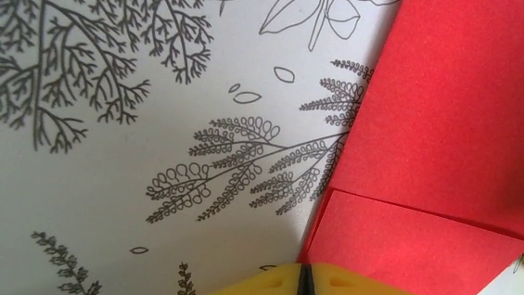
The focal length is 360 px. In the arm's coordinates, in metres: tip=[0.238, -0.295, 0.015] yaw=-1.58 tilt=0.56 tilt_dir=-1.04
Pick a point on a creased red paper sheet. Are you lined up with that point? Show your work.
Creased red paper sheet: pixel (480, 71)
Going straight down, the gripper lands at: (304, 275)
Offset right in the image ≈ 0.061 m
Offset up in the image ≈ 0.052 m
Image right, in the arm's axes = (cos(yaw), sin(yaw)) = (cos(-1.58), sin(-1.58)) = (-0.009, -1.000)
Image up, in the arm's axes = (-sin(yaw), cos(yaw)) = (1.000, -0.009)
Move = offset right × image right + offset up × image up = 0.061 × (-0.009, -1.000) + 0.052 × (1.000, -0.009) = (0.051, -0.061) m
Goal = tip + move = (0.238, -0.295) + (0.051, -0.061) = (0.289, -0.356) m
Length of the move = √(0.051² + (-0.061)²) = 0.080 m
Lined up (within 0.02 m)? 0.080 ≥ 0.02, so no
